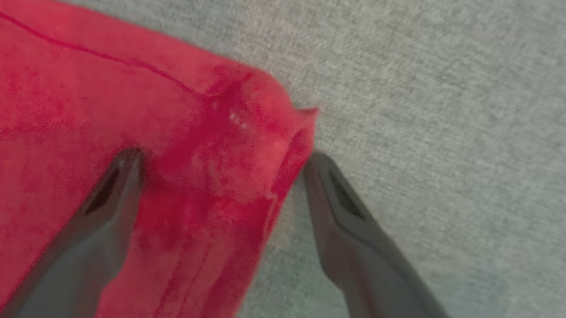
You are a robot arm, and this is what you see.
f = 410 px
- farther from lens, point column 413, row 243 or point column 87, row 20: Point column 413, row 243.
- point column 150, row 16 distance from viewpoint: 0.084 metres.
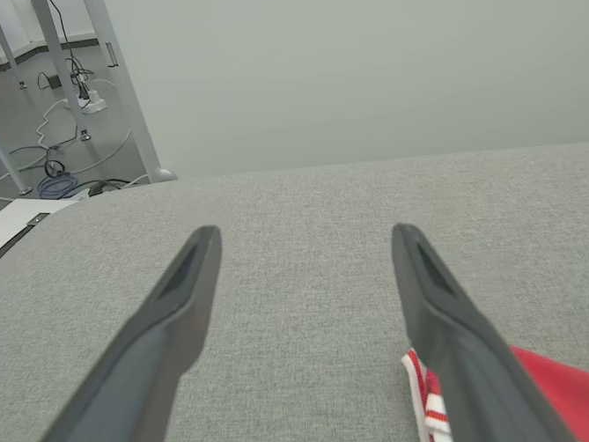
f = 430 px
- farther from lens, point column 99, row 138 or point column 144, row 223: Point column 99, row 138.
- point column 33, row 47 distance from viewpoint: 2.670 metres.
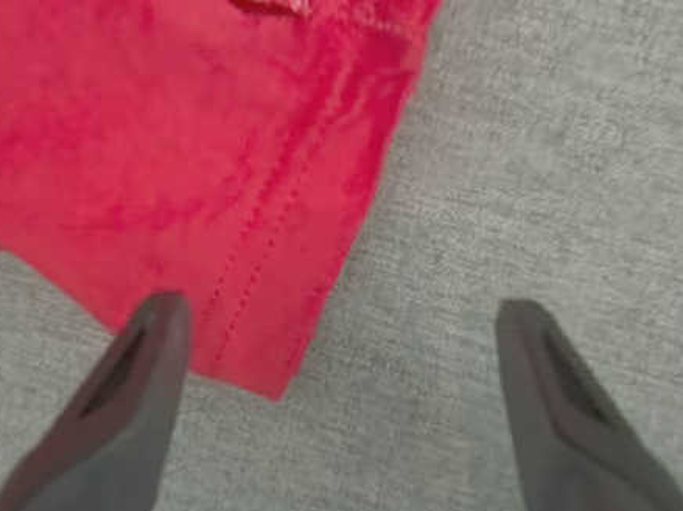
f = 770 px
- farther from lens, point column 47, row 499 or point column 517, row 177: Point column 517, row 177.
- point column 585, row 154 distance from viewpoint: 0.140 metres.
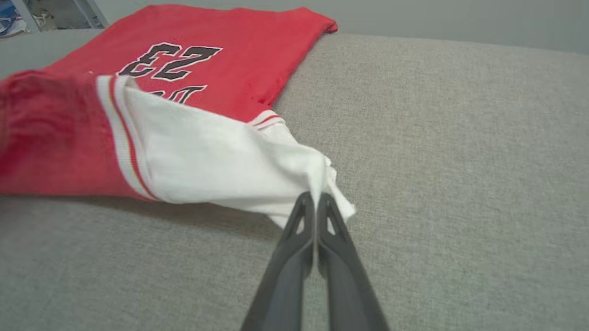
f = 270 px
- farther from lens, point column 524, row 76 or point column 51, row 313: Point column 524, row 76.
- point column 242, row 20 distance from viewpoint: 0.359 metres.
